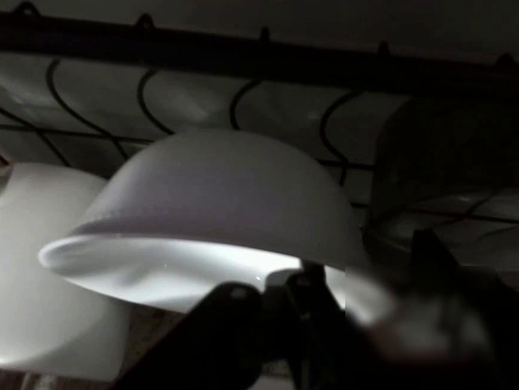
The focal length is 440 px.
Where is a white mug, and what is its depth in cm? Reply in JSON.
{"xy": [13, 320], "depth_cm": 19.7}
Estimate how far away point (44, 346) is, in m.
0.198
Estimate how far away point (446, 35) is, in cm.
14.7
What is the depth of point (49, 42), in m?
0.124
